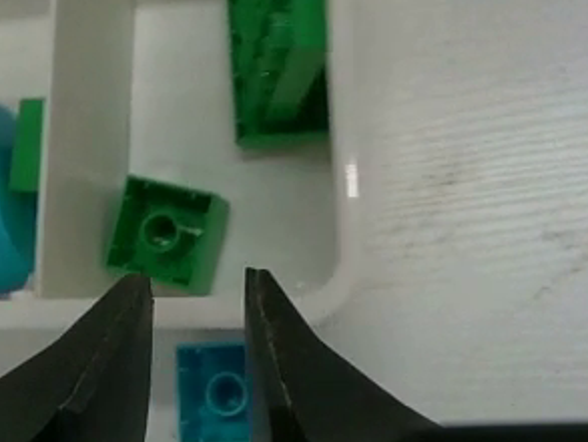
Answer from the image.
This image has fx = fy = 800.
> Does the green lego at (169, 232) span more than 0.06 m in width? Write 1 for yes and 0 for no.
0
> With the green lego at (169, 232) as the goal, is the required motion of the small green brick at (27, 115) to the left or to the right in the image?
right
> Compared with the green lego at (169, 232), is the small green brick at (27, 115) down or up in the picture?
up
